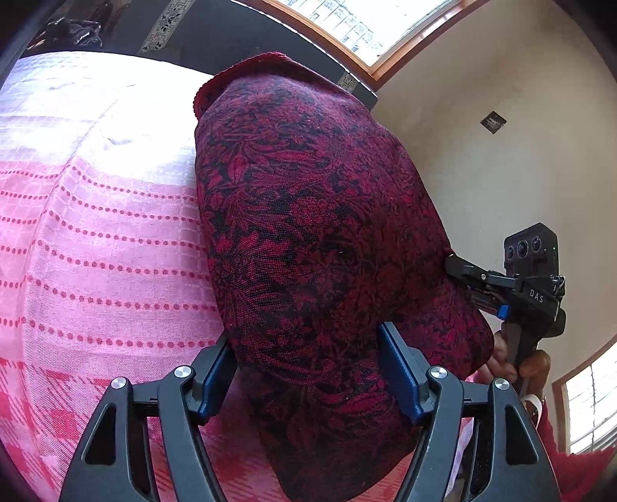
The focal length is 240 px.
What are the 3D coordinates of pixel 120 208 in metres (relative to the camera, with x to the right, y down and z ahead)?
(-0.133, -0.038, 0.125)

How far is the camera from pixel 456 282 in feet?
0.590

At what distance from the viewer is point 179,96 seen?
9.32 inches

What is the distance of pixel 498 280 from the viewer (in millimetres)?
156

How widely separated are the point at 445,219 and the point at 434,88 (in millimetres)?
1095

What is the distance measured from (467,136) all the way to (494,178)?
0.421m

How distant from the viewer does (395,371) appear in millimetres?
85

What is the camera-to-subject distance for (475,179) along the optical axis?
1.382 m

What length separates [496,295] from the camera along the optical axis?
16.5cm

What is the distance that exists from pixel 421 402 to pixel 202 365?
3.11 inches

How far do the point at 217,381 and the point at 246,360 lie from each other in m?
0.016

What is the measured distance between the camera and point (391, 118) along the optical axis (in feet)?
5.068

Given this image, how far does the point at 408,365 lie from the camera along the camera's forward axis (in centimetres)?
7.8

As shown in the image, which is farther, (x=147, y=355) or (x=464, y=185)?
(x=464, y=185)

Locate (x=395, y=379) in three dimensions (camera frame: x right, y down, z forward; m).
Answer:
(0.035, 0.049, 0.085)

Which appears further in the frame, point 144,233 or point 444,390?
point 144,233

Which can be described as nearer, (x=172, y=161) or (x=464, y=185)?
(x=172, y=161)
